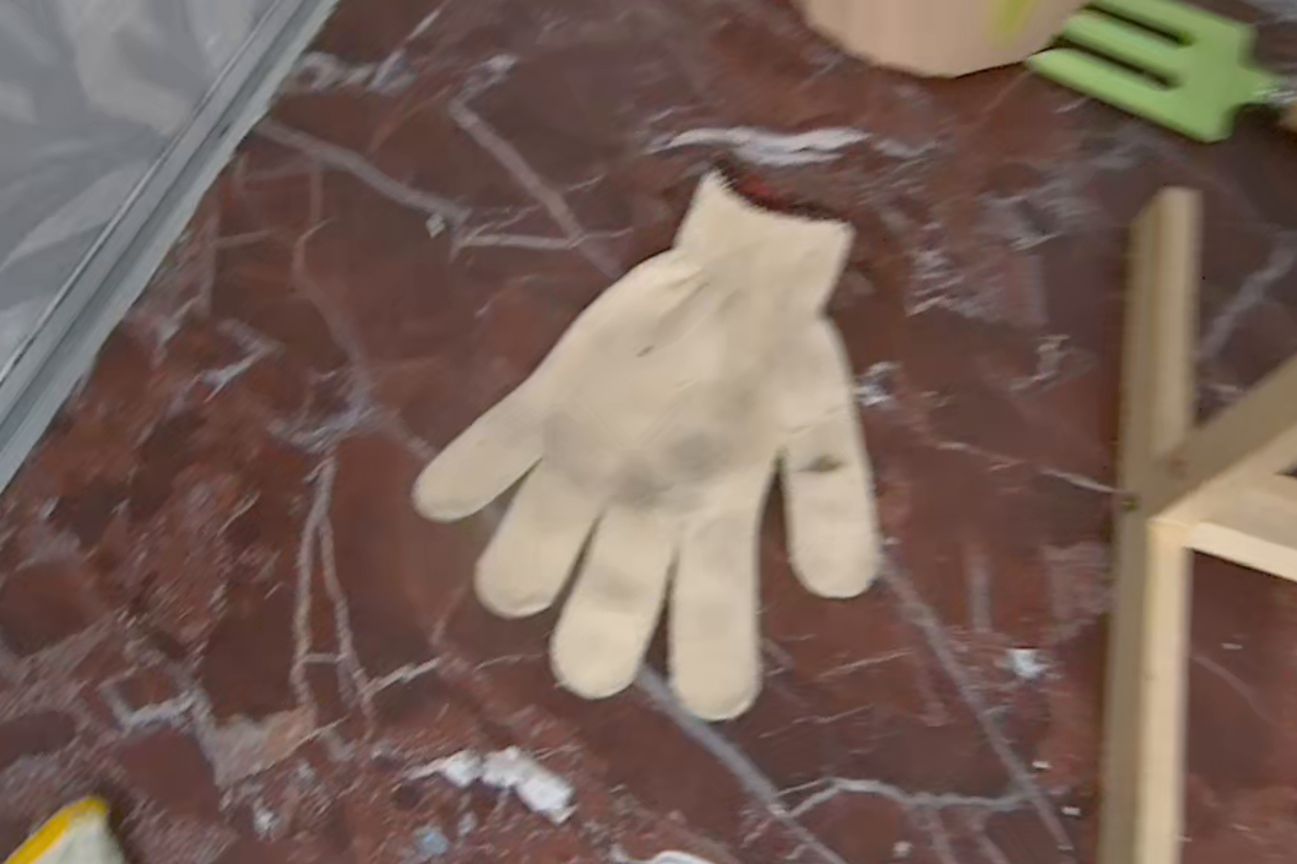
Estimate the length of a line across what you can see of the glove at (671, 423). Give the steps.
True size ≈ 14.1 cm
Edge pixels: (572, 327), (849, 595)
Apparent size = √((849 - 572)² + (595 - 327)²) = 385 px
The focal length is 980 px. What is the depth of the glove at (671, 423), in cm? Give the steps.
Depth = focal length × true size / apparent size = 980 × 14.1 / 385 = 35.9 cm
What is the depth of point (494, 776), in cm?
32.9
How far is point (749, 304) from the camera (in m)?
0.396
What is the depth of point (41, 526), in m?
0.360
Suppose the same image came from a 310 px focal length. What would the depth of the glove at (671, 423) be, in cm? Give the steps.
Depth = focal length × true size / apparent size = 310 × 14.1 / 385 = 11.4 cm
